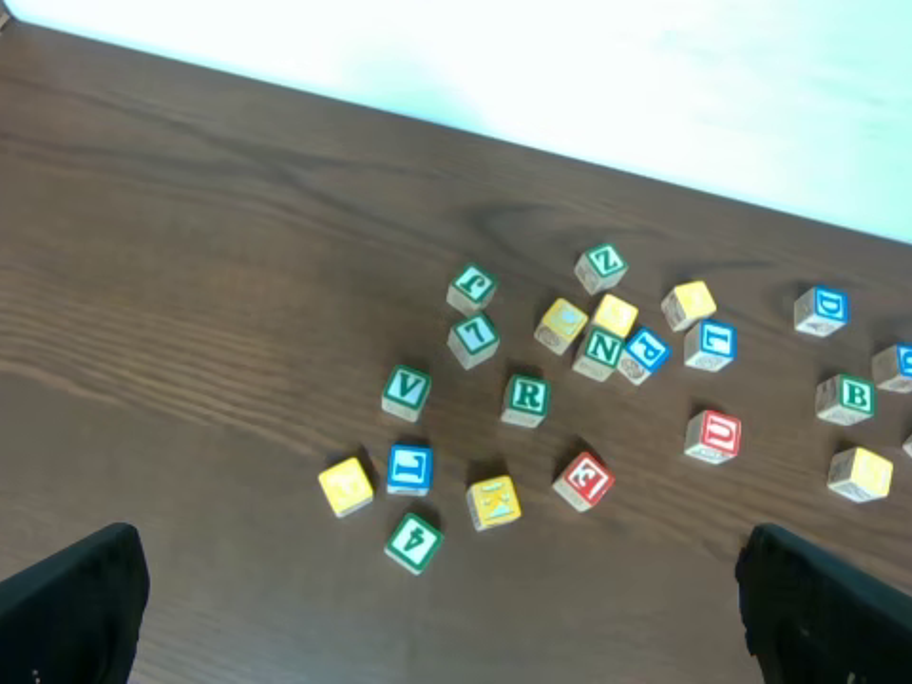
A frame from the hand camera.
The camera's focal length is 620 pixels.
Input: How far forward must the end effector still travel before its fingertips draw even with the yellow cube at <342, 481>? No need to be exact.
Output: 279 mm in the pointing direction.
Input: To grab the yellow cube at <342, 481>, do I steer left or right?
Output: The answer is left.
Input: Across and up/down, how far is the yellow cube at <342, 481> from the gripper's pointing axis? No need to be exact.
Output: You'd move 67 mm left and 209 mm down.
